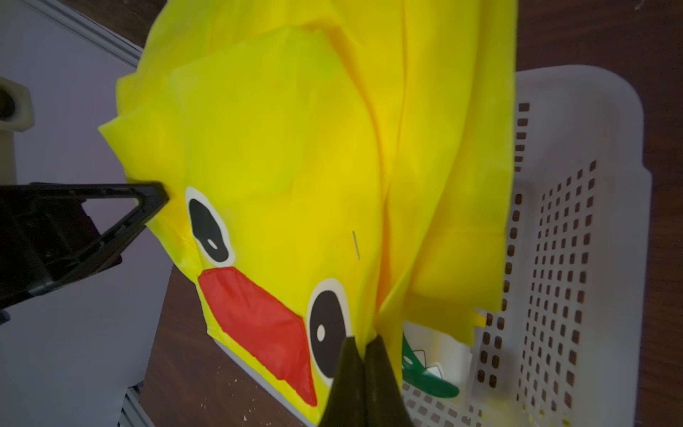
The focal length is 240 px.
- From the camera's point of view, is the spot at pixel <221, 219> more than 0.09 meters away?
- Yes.
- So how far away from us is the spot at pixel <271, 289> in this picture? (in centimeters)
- About 15.3 centimeters.
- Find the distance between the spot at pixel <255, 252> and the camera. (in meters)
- About 0.152 meters from the camera.
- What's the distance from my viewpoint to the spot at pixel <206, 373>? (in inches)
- That's 17.0 inches.
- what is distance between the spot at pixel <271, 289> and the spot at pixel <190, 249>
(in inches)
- roughly 4.2 inches
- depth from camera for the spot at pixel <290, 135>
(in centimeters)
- The depth is 11.4 centimeters.
